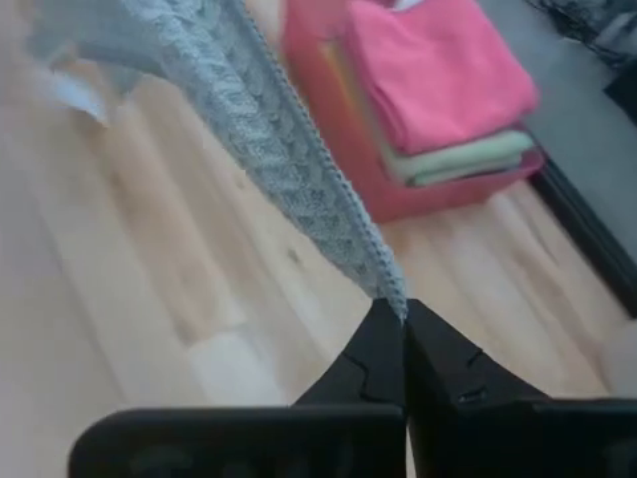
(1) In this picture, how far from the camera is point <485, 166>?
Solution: 0.367 meters
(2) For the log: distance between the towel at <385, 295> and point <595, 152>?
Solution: 2.471 meters
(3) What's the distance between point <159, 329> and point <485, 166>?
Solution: 0.288 meters
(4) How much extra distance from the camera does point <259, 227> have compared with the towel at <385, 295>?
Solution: 0.249 meters
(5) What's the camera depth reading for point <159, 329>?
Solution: 0.297 meters
